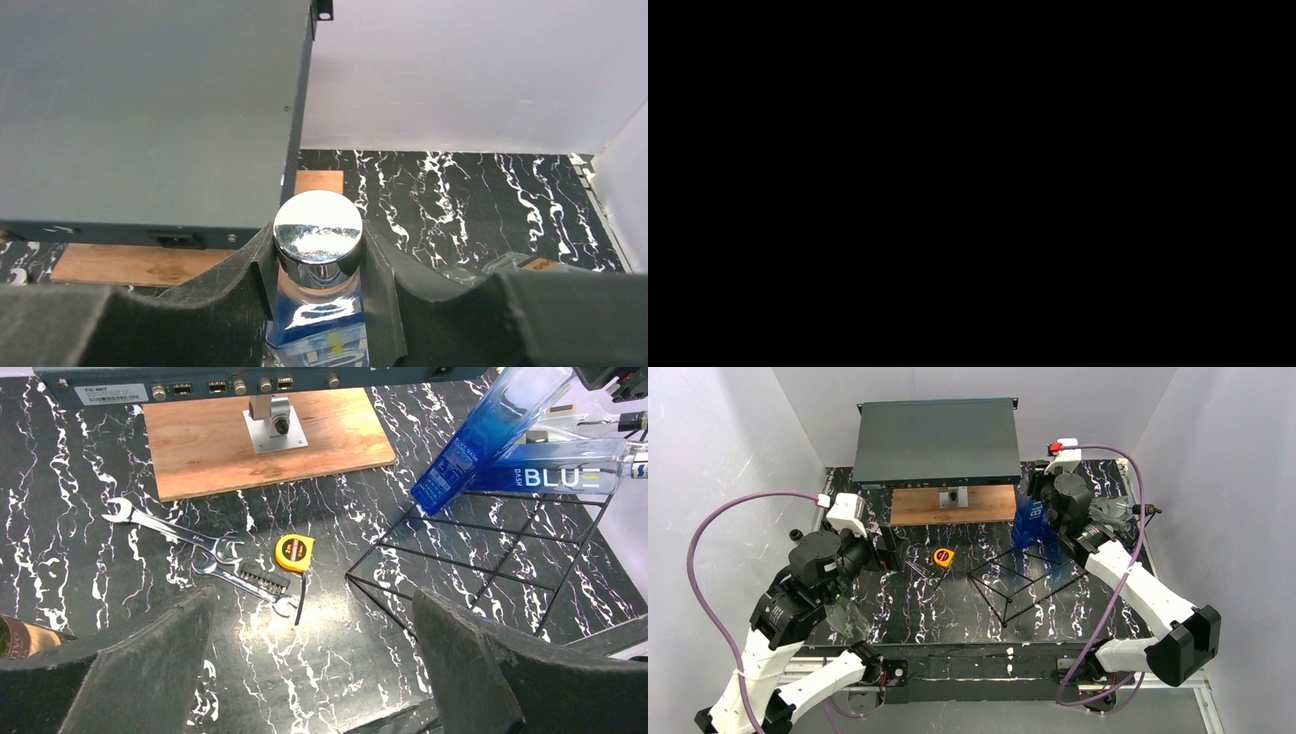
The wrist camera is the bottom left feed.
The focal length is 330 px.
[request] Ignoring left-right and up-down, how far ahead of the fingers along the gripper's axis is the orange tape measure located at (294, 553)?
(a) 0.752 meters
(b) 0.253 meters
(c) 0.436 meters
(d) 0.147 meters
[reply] (b)
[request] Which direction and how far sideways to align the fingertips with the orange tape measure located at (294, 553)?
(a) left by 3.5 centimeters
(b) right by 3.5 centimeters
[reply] (a)
